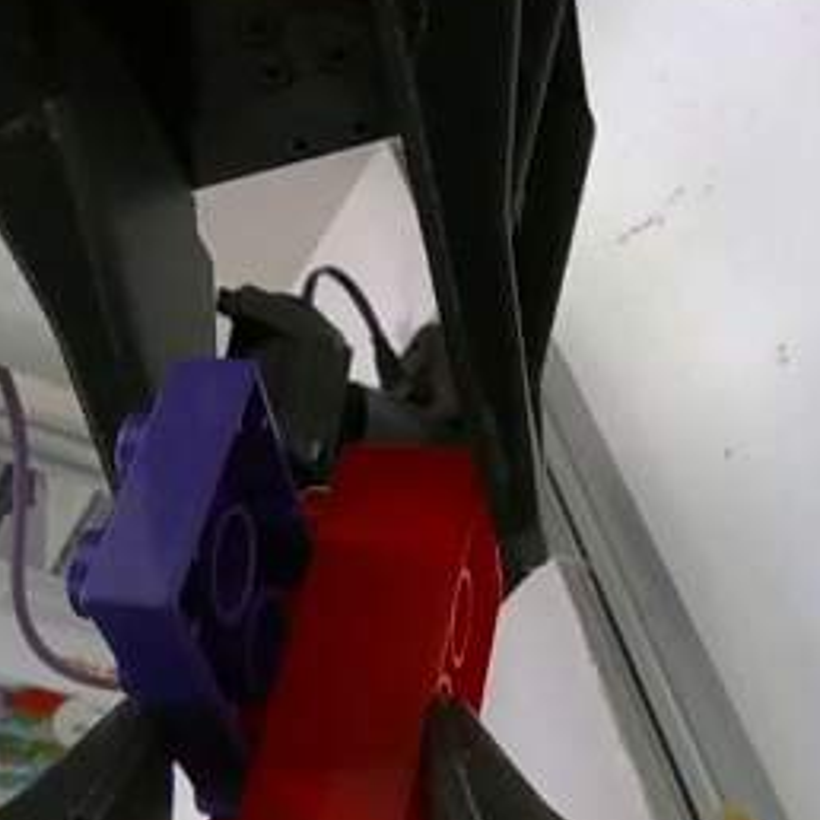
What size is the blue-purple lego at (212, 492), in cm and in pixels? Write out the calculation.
Real span ≈ 3.7 cm
Endpoints: (147, 708), (251, 364)
Span in pixels = √((251 − 147)² + (708 − 364)²) = 359 px
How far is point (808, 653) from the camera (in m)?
0.403
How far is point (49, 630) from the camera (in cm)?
92.2
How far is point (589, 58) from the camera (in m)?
0.632
